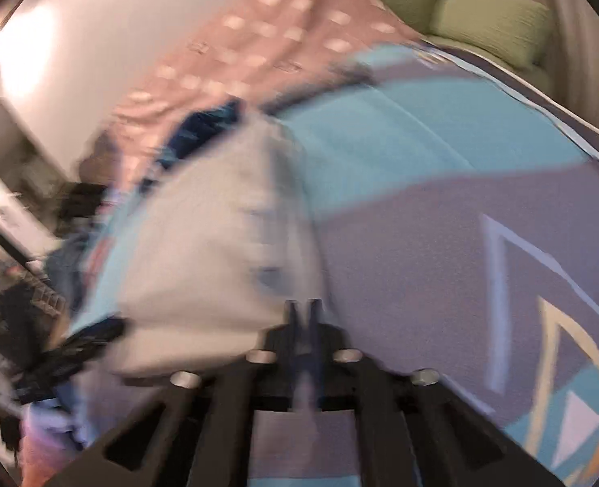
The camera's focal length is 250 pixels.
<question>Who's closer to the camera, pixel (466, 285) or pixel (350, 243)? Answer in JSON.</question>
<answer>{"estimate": "pixel (466, 285)"}</answer>
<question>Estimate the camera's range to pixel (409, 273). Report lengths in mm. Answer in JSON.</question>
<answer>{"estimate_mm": 130}</answer>
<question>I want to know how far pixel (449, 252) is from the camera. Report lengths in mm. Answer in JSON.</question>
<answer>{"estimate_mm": 126}</answer>
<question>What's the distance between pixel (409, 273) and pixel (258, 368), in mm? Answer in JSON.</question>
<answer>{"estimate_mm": 97}</answer>
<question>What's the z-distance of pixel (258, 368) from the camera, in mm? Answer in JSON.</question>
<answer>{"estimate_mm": 74}</answer>
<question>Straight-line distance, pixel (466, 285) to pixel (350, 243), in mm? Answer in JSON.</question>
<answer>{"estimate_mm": 78}</answer>
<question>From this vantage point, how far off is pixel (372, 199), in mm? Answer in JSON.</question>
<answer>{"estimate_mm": 174}</answer>
